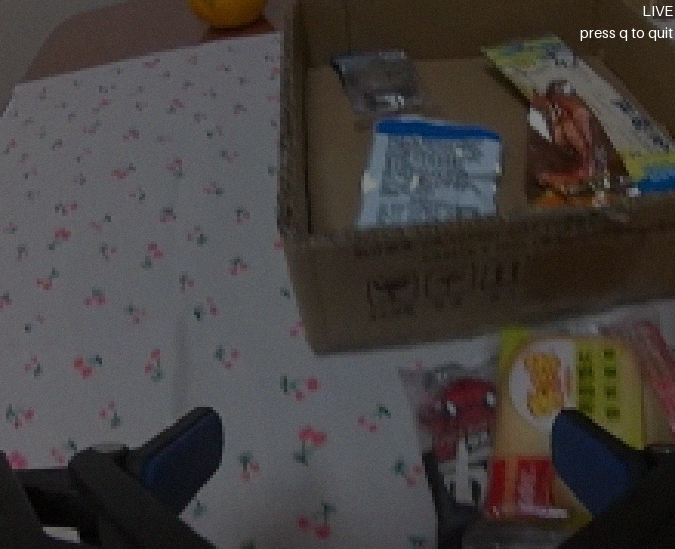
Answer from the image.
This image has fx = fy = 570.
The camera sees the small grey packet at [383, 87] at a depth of fourteen inches.
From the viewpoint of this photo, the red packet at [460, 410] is nine inches away.
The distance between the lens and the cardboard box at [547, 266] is nine inches.
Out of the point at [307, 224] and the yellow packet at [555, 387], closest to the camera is the yellow packet at [555, 387].
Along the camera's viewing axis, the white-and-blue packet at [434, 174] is twelve inches out.
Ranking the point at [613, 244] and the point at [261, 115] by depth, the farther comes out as the point at [261, 115].
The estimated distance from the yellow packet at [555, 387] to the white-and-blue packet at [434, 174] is five inches.
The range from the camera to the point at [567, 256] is nine inches.
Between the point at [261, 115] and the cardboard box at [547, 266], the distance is ten inches.
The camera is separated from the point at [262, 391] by ten inches.
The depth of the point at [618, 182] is eleven inches.
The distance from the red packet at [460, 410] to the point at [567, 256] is three inches.
